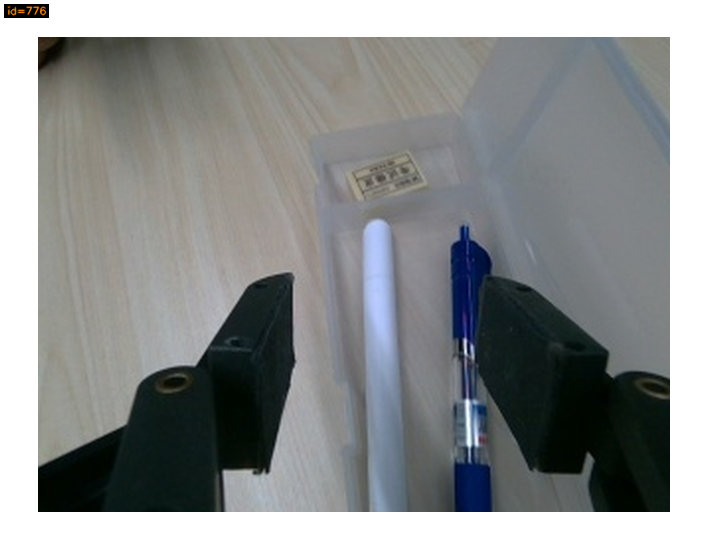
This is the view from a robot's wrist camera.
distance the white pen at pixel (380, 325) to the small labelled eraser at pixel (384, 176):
80 mm
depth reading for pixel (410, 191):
207 mm
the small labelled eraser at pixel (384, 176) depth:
210 mm
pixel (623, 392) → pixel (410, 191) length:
153 mm
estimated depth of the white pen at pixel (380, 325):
166 mm
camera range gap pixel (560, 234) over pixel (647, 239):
35 mm
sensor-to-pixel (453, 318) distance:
169 mm
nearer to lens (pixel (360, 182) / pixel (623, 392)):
pixel (623, 392)
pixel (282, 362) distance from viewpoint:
89 mm
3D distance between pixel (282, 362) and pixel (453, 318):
97 mm
